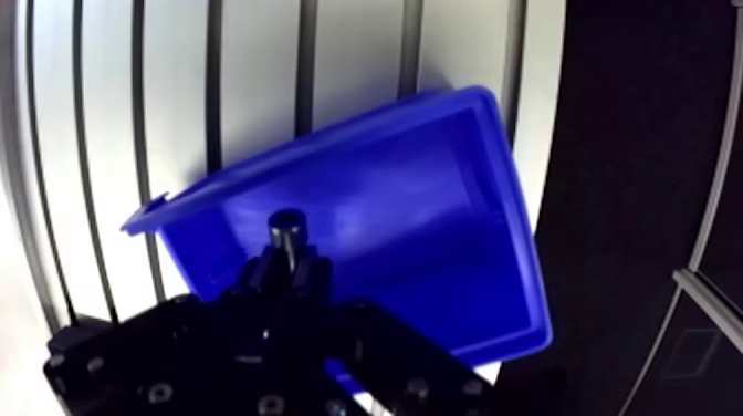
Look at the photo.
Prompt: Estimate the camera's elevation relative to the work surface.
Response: 207 mm

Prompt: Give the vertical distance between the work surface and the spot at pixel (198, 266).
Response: 28 mm

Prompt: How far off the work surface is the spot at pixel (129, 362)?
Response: 133 mm

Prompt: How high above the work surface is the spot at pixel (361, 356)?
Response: 111 mm

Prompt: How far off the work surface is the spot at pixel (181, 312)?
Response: 110 mm

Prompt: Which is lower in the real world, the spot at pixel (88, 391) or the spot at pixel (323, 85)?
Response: the spot at pixel (323, 85)

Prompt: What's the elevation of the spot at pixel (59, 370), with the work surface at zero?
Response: 150 mm

